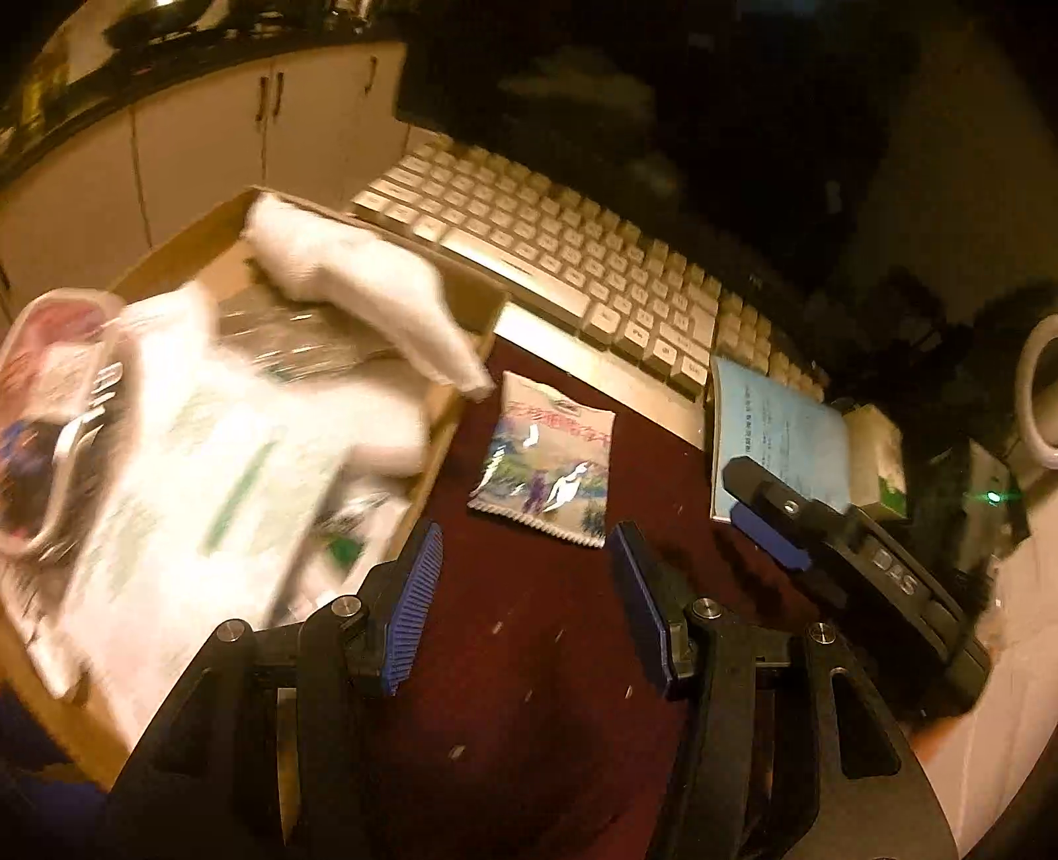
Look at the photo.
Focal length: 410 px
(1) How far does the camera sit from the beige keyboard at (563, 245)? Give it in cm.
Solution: The z-distance from the camera to the beige keyboard at (563, 245) is 27.3 cm.
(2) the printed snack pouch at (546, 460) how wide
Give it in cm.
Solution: The printed snack pouch at (546, 460) is approximately 6.5 cm in width.
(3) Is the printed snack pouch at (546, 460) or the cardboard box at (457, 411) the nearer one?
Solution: Comparing how far the printed snack pouch at (546, 460) and the cardboard box at (457, 411) are from the camera, the nearer is the cardboard box.
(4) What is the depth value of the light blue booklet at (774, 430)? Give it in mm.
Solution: The light blue booklet at (774, 430) sits 265 mm from the camera.
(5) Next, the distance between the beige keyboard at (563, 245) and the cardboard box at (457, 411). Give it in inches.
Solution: Taking depth into account, the beige keyboard at (563, 245) and the cardboard box at (457, 411) are 6.9 in apart.
